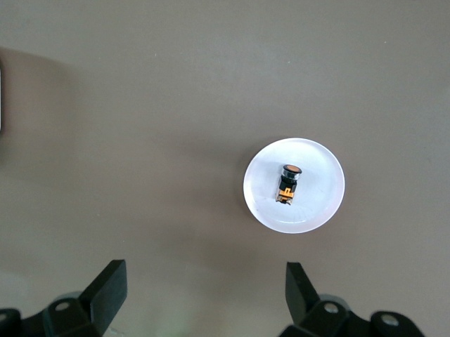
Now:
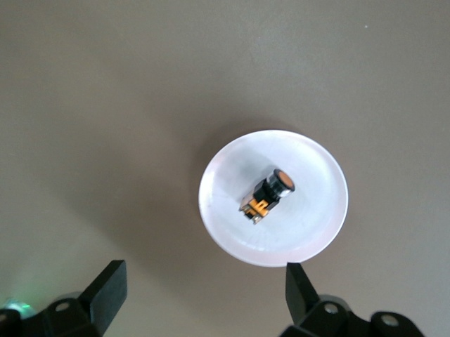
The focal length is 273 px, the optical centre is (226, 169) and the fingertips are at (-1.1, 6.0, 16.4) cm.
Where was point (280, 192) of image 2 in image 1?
[293, 177]
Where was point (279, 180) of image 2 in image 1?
[289, 171]
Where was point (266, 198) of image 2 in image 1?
[288, 185]
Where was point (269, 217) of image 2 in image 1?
[297, 196]
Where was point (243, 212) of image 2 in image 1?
[279, 201]
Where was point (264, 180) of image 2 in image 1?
[281, 175]
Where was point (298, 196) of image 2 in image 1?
[308, 174]
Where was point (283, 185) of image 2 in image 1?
[293, 172]
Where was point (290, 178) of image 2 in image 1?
[296, 166]
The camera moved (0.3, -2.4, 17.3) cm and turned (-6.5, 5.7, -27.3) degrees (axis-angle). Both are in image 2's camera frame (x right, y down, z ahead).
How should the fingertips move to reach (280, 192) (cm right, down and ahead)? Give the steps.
Same point in image 1: (293, 177)
Lens distortion: small
Without the rotation = (293, 177) rotated by (6.5, -5.7, 27.3) degrees = (262, 170)
Shift in y = 170 − 192 = -22 px
Pixels from centre = 170 − 169 = 1 px
Depth = (focal length × move down − pixels from centre × move ahead) / shift = (273 × (-2.4) − 1 × 17.3) / (-22) = (-655.2 − 17.3) / (-22) = -672.5 / (-22) = 30.6 cm
Right of the camera = (x − centre x) × depth / focal length = (280 − 226) × 30.6 / 273 = 6.1 cm
Down from the camera = (y − centre y) × depth / focal length = (192 − 169) × 30.6 / 273 = 2.6 cm
From the fingertips = (right, down, depth) − fingertips = (6.1, 2.6, 30.6) − (-1.1, 6.0, 16.4) = (7.2, -3.4, 14.2) cm
If I closed now, would that point be between the fingertips? no
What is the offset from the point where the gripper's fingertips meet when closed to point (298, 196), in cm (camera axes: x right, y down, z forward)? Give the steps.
Same point in image 1: (308, 174)
Lens distortion: small
Without the rotation = (308, 174) rotated by (6.5, -5.7, 27.3) degrees = (276, 174)
Shift in x = 276 − 298 = -22 px
Pixels from centre = 276 − 226 = 50 px
Depth = (focal length × move right − pixels from centre × move ahead) / shift = (273 × 0.3 − 50 × 17.3) / (-22) = (81.9 − 865) / (-22) = -783.1 / (-22) = 35.6 cm
Right of the camera = (x − centre x) × depth / focal length = (298 − 226) × 35.6 / 273 = 9.4 cm
Down from the camera = (y − centre y) × depth / focal length = (196 − 169) × 35.6 / 273 = 3.5 cm
From the fingertips = (right, down, depth) − fingertips = (9.4, 3.5, 35.6) − (-1.1, 6.0, 16.4) = (10.5, -2.5, 19.2) cm
If I closed now, would that point be between the fingertips? no
